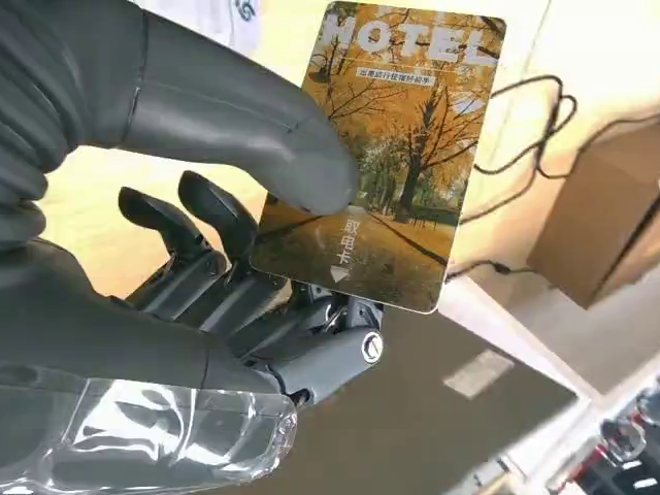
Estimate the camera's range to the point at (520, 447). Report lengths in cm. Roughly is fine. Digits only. 32
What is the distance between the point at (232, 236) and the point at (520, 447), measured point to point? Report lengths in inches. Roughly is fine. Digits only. 11
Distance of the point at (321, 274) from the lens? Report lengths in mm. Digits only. 130
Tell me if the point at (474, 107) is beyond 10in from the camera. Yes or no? no
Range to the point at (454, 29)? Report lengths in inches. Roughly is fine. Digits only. 5
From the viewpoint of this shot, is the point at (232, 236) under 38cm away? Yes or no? yes
